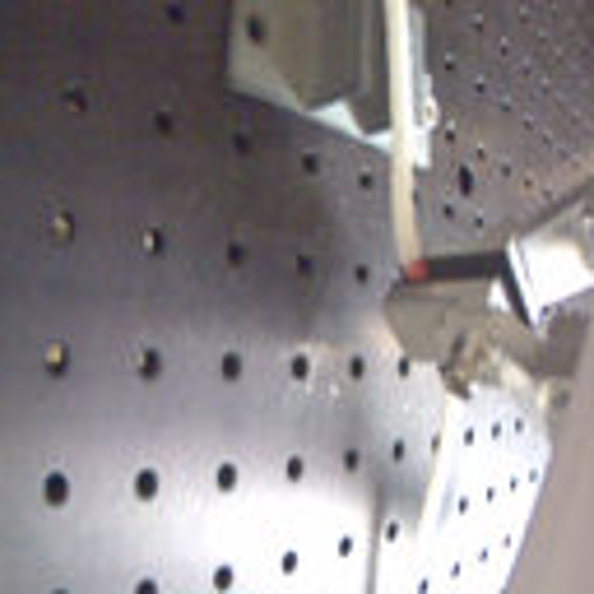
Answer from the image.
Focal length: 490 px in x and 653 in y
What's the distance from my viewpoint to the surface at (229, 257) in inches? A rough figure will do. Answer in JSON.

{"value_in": 6}

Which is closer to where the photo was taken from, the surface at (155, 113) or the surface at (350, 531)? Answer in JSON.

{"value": "surface at (155, 113)"}

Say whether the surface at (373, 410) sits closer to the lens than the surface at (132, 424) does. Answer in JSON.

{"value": false}

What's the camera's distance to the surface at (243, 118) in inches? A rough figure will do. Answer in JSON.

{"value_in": 5}

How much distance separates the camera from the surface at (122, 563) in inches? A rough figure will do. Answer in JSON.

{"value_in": 5}

